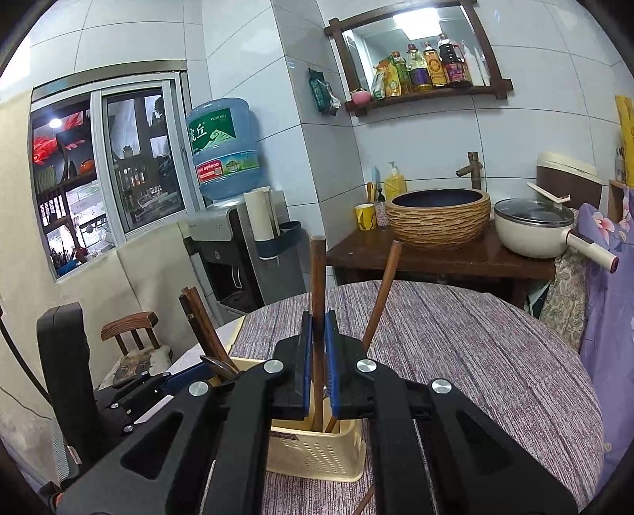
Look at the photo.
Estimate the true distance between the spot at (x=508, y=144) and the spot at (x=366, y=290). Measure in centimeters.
They're about 86.0 cm apart.

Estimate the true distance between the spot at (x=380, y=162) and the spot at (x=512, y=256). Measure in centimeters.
They're about 73.6 cm apart.

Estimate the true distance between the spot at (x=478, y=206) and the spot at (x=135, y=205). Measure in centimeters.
They're about 125.9 cm apart.

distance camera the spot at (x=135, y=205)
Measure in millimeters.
The spot at (x=135, y=205) sits about 805 mm away.

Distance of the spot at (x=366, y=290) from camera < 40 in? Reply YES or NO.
YES

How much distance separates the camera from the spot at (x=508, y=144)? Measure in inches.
Its depth is about 26.9 in.

